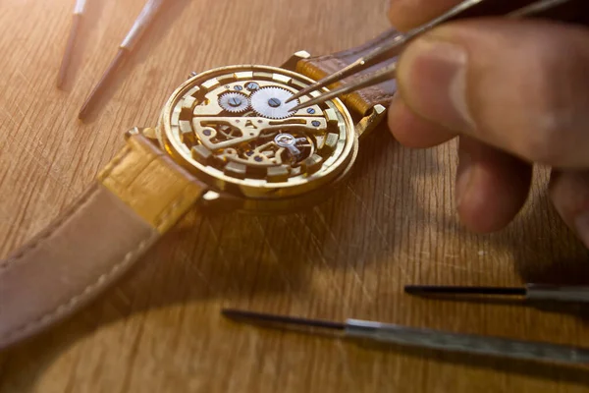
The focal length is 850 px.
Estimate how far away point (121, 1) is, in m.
0.190
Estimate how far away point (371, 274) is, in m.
0.144
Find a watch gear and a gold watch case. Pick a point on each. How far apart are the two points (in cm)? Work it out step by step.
Watch gear: at (272, 102), depth ≈ 15.5 cm
Gold watch case: at (259, 137), depth ≈ 14.9 cm
Difference in the image plane ≈ 0.7 cm
Depth difference = 15.5 − 14.9 = 0.6 cm
Total distance = √(difference in the image plane² + depth difference²) = √(0.7² + 0.6²) = 0.9 cm
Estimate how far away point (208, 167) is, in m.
0.142
